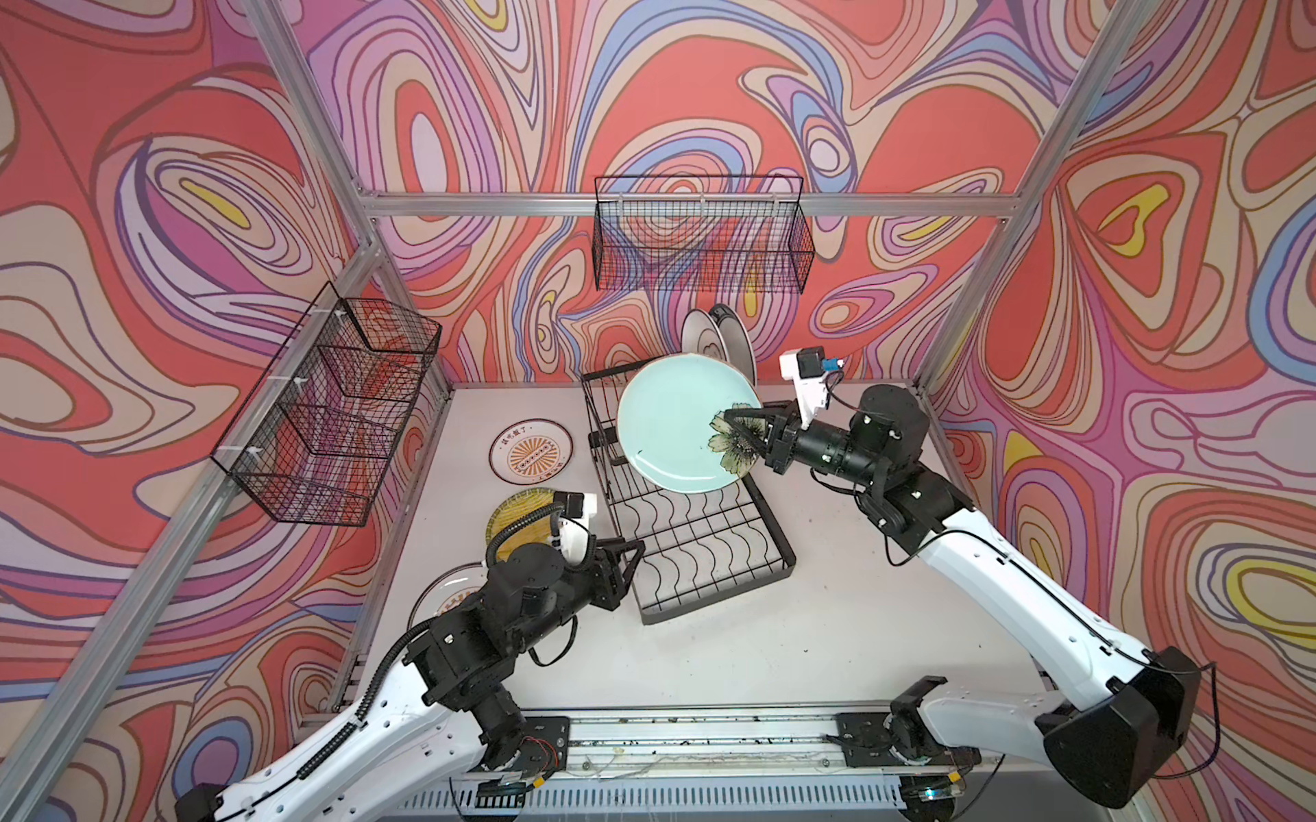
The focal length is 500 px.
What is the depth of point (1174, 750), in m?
0.43
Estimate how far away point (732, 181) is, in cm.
91.2
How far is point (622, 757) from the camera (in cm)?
74.6
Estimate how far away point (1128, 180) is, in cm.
71.2
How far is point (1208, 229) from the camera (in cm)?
61.1
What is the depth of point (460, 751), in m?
0.60
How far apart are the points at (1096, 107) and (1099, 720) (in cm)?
88.7
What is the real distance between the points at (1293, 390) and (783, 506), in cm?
66.8
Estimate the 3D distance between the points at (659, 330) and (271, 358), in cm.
72.7
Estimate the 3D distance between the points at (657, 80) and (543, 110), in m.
0.19
